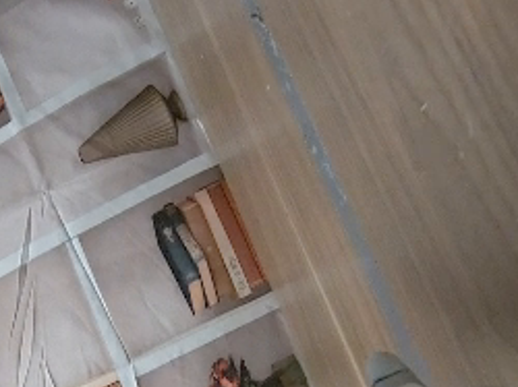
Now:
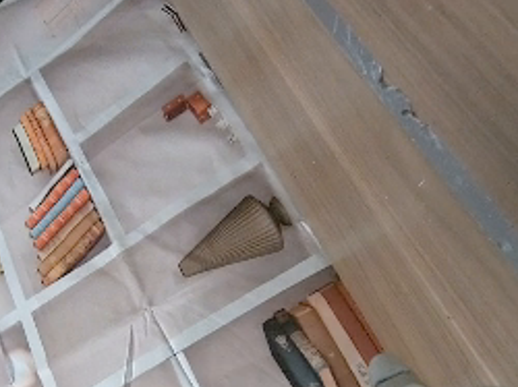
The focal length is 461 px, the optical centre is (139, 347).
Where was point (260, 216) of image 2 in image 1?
[159, 107]
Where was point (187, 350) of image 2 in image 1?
[82, 236]
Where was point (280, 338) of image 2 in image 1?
[167, 230]
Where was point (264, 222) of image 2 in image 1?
[162, 114]
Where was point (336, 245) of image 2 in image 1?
[222, 146]
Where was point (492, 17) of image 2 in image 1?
out of view
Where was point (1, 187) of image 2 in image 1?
out of view
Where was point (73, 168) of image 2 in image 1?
out of view
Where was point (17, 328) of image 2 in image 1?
out of view
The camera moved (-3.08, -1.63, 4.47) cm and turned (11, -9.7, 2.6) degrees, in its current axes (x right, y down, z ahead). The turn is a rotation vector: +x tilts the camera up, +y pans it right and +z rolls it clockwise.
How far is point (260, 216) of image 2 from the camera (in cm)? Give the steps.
Match in image 1: (159, 107)
Lens distortion: small, but non-square pixels can throw off triangulation
Estimated depth ≈ 53.9 cm
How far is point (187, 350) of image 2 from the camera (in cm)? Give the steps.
Match in image 1: (82, 236)
Lens distortion: small, but non-square pixels can throw off triangulation
Estimated depth ≈ 52.2 cm
